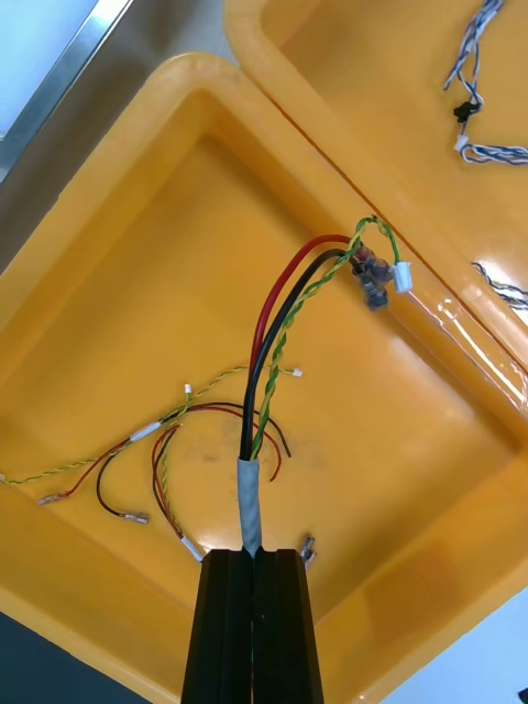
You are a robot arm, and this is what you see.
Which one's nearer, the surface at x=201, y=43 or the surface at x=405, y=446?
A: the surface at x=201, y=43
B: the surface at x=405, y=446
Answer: A: the surface at x=201, y=43
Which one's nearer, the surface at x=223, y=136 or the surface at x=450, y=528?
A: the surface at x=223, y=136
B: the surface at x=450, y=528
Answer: A: the surface at x=223, y=136
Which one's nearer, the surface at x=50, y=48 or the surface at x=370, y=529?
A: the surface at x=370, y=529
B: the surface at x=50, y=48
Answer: B: the surface at x=50, y=48
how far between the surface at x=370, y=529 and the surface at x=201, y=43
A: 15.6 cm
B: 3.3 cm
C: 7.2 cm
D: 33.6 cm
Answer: D: 33.6 cm
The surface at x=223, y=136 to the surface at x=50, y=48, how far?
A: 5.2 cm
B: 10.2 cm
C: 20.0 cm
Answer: B: 10.2 cm
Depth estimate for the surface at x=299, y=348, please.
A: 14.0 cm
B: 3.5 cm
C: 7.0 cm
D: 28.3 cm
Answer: D: 28.3 cm
